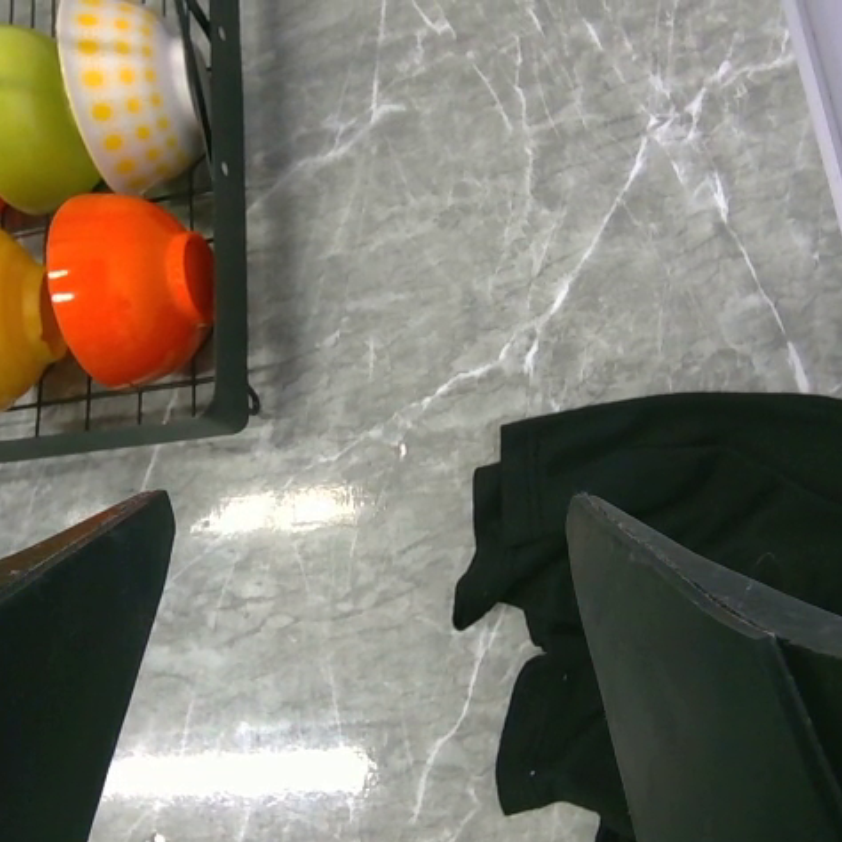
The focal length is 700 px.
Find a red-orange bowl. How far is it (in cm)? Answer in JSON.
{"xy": [130, 274], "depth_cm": 35.9}
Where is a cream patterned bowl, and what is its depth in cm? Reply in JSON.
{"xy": [121, 61], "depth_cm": 37.2}
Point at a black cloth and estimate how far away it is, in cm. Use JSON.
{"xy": [805, 492], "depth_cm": 33.5}
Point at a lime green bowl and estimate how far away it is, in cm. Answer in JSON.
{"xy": [15, 123], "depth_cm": 39.5}
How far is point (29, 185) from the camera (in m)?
0.419
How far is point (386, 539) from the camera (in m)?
0.405
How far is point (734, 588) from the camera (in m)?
0.093
